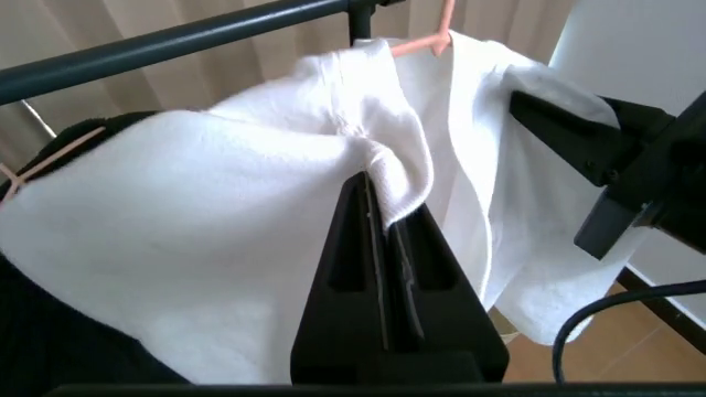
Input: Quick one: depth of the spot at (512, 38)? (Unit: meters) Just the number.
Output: 0.897
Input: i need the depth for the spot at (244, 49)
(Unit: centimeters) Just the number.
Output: 67.5
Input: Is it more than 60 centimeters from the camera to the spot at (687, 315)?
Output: yes
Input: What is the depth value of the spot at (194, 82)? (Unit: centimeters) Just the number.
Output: 67.5
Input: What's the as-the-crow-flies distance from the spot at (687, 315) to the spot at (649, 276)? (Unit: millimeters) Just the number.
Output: 135
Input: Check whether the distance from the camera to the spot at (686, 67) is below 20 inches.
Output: no
